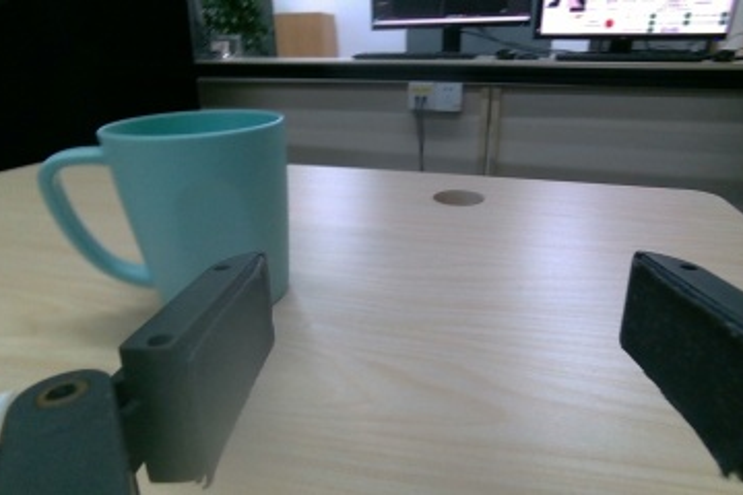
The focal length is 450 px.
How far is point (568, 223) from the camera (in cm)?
36.7
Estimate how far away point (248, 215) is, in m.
0.220
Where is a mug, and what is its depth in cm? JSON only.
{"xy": [195, 161], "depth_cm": 19.7}
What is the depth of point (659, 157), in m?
1.228
